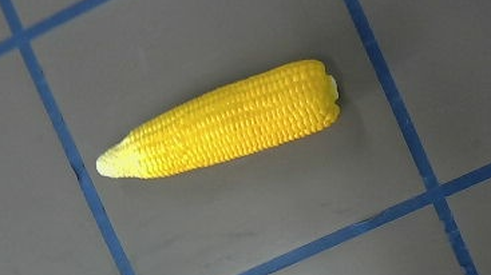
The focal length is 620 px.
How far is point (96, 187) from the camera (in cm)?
47.8
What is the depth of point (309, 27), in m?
0.455
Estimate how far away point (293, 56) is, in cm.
45.8
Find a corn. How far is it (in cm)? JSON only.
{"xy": [281, 106], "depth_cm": 41.8}
